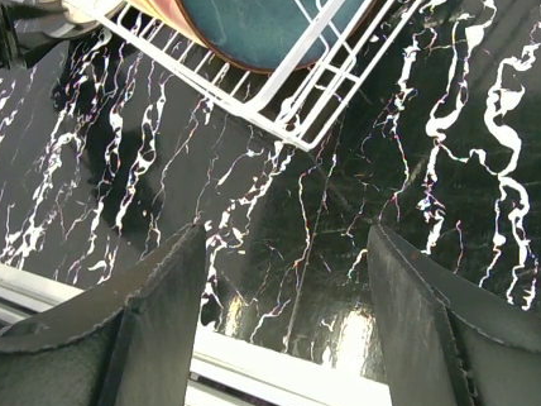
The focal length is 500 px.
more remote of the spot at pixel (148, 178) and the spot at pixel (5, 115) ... spot at pixel (5, 115)
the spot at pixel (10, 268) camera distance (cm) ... 54.4
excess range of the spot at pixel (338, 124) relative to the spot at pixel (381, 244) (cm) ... 25.7
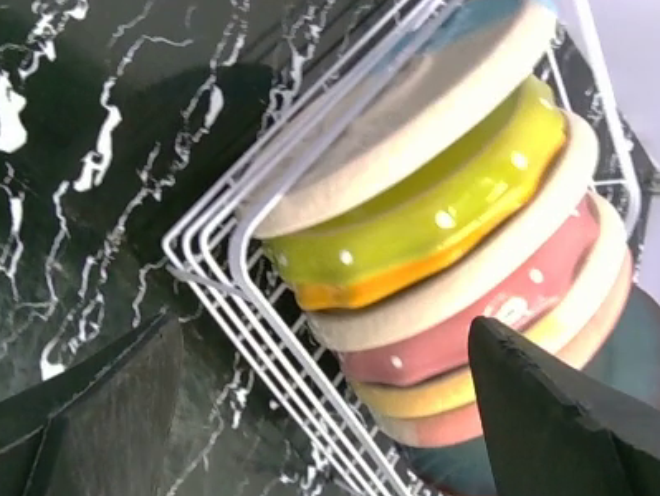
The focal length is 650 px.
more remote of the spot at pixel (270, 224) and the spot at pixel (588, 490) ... spot at pixel (270, 224)
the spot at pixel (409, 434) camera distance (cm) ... 39.1
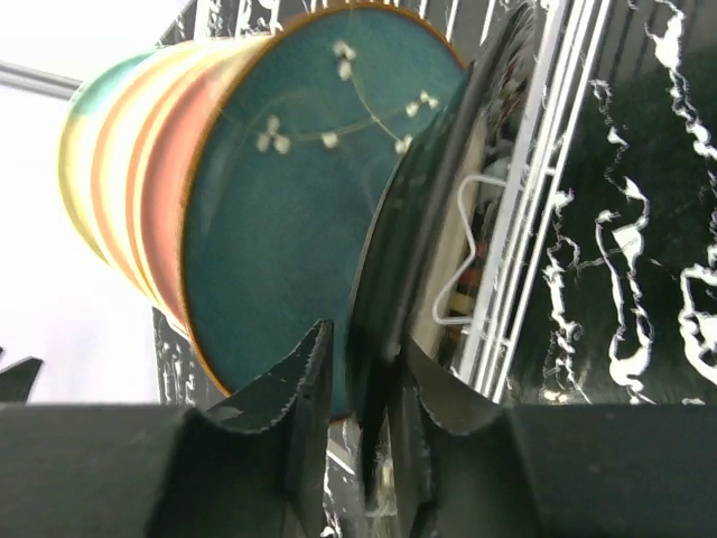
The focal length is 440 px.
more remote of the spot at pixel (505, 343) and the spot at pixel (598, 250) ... spot at pixel (505, 343)
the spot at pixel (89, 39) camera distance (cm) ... 65.6
